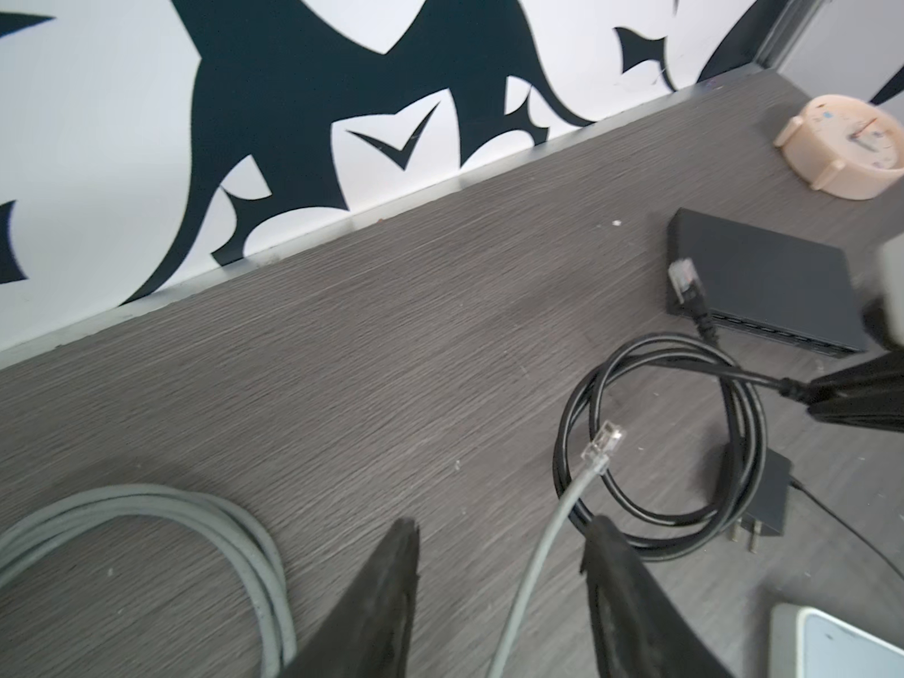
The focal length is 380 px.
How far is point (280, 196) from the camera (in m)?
0.327
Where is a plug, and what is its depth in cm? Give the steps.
Position in the image: (762, 518)
Edges: (748, 548), (790, 460)
Apparent size = √((790 − 748)² + (548 − 460)²) = 98 px
Real size ≈ 6.3 cm
Depth = focal length × real size ÷ apparent size = 380 × 6.3 ÷ 98 = 24.4 cm
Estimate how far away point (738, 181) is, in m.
0.430
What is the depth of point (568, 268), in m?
0.352
